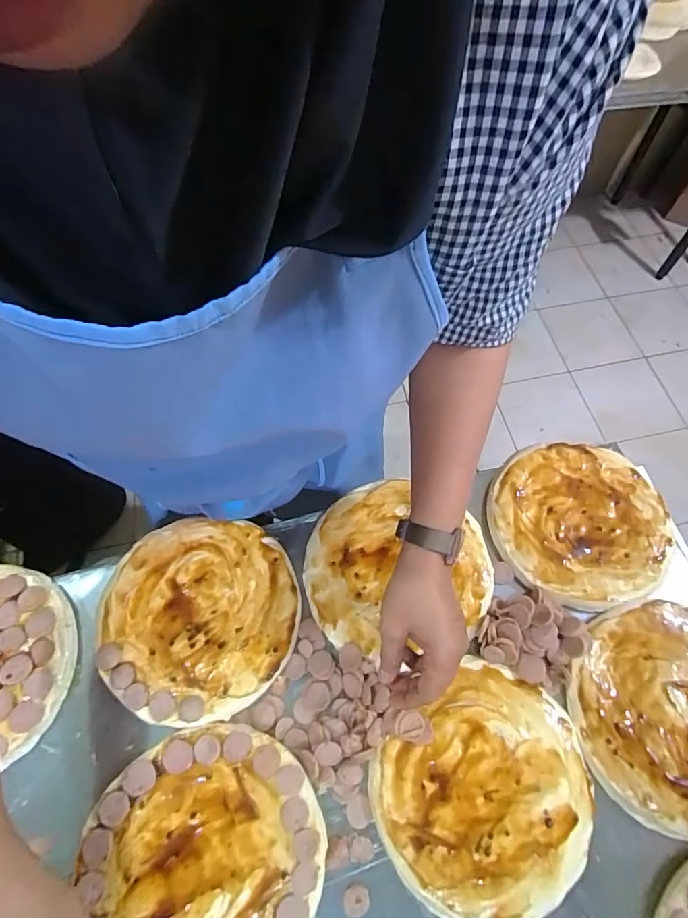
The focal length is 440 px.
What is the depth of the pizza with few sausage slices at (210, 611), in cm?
45.6
